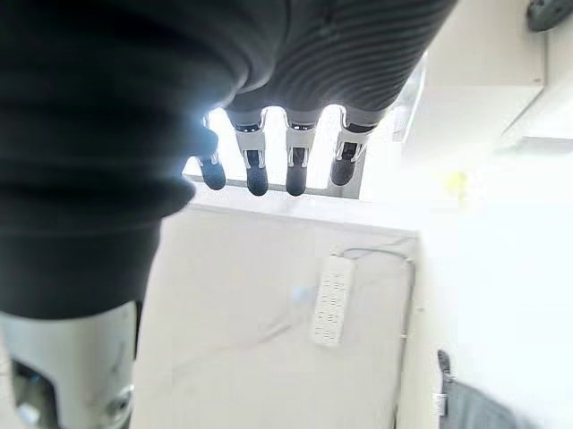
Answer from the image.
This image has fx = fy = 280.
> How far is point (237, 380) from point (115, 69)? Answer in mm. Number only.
836
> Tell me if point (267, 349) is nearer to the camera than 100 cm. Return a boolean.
true
